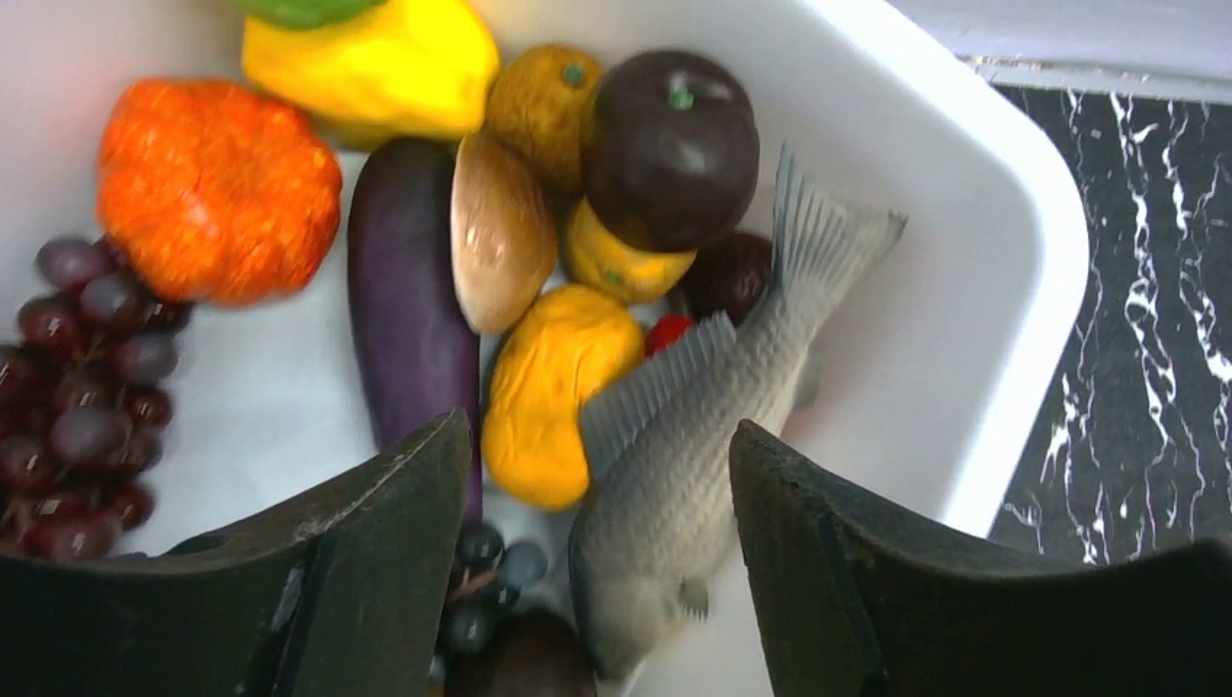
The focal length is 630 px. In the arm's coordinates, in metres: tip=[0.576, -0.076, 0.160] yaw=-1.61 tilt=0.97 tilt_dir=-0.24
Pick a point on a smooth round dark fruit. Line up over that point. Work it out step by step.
Smooth round dark fruit: pixel (70, 262)
Spot straight below the gripper: (536, 419)
Offset right in the image ≈ -0.158 m
Offset up in the image ≈ 0.055 m
Image right, in the arm's axes = (cos(yaw), sin(yaw)) = (cos(-1.61), sin(-1.61)) = (-0.039, -0.999)
Image up, in the arm's axes = (-sin(yaw), cos(yaw)) = (0.999, -0.039)
Move = offset right * image right + offset up * image up = -0.158 * (-0.039, -0.999) + 0.055 * (0.999, -0.039) = (0.061, 0.156) m
Target = tip + move = (0.576, -0.076) + (0.061, 0.156) = (0.637, 0.080) m
Length of the move = sqrt(0.061^2 + 0.156^2) = 0.168 m
Lined up to begin with (within 0.02 m)? 0.168 >= 0.02, so no
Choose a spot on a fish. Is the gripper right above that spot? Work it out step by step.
Fish: pixel (653, 533)
Spot straight below the gripper: (536, 419)
Offset right in the image ≈ 0.041 m
Offset up in the image ≈ -0.041 m
Image right, in the arm's axes = (cos(yaw), sin(yaw)) = (cos(-1.61), sin(-1.61)) = (-0.039, -0.999)
Image up, in the arm's axes = (-sin(yaw), cos(yaw)) = (0.999, -0.039)
Move = offset right * image right + offset up * image up = 0.041 * (-0.039, -0.999) + (-0.041) * (0.999, -0.039) = (-0.043, -0.039) m
Target = tip + move = (0.576, -0.076) + (-0.043, -0.039) = (0.533, -0.115) m
Length of the move = sqrt((-0.043)^2 + (-0.039)^2) = 0.058 m
Lined up (within 0.02 m)? 0.058 >= 0.02, so no
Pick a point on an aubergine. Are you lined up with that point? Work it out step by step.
Aubergine: pixel (417, 341)
Spot straight below the gripper: (536, 419)
Offset right in the image ≈ -0.043 m
Offset up in the image ≈ 0.028 m
Image right, in the arm's axes = (cos(yaw), sin(yaw)) = (cos(-1.61), sin(-1.61)) = (-0.039, -0.999)
Image up, in the arm's axes = (-sin(yaw), cos(yaw)) = (0.999, -0.039)
Move = offset right * image right + offset up * image up = -0.043 * (-0.039, -0.999) + 0.028 * (0.999, -0.039) = (0.030, 0.042) m
Target = tip + move = (0.576, -0.076) + (0.030, 0.042) = (0.606, -0.034) m
Length of the move = sqrt(0.030^2 + 0.042^2) = 0.052 m
Lined up (within 0.02 m)? 0.052 >= 0.02, so no
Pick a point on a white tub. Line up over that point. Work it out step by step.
White tub: pixel (943, 340)
Spot straight below the gripper: (536, 419)
Offset right in the image ≈ 0.120 m
Offset up in the image ≈ 0.026 m
Image right, in the arm's axes = (cos(yaw), sin(yaw)) = (cos(-1.61), sin(-1.61)) = (-0.039, -0.999)
Image up, in the arm's axes = (-sin(yaw), cos(yaw)) = (0.999, -0.039)
Move = offset right * image right + offset up * image up = 0.120 * (-0.039, -0.999) + 0.026 * (0.999, -0.039) = (0.021, -0.121) m
Target = tip + move = (0.576, -0.076) + (0.021, -0.121) = (0.597, -0.197) m
Length of the move = sqrt(0.021^2 + (-0.121)^2) = 0.123 m
Lined up to begin with (within 0.02 m)? 0.123 >= 0.02, so no
